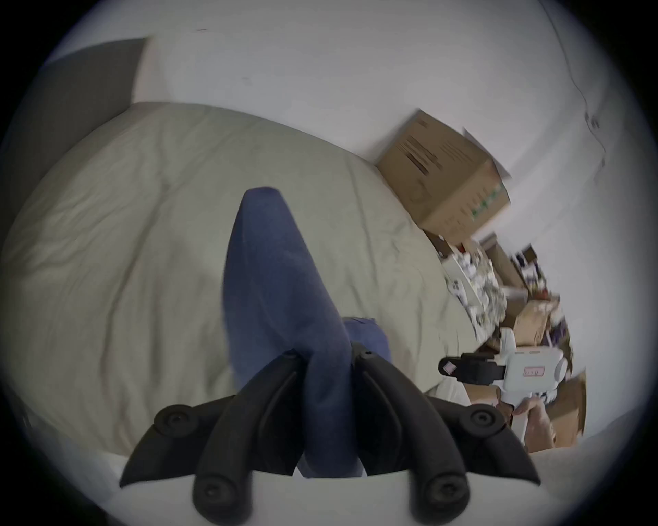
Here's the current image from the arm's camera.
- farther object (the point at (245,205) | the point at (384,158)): the point at (384,158)
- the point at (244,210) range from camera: 13.9 centimetres
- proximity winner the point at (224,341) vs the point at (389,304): the point at (224,341)
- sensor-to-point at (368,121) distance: 91.4 centimetres
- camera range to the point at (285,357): 9.0 centimetres
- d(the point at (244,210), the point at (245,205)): 0.5 centimetres
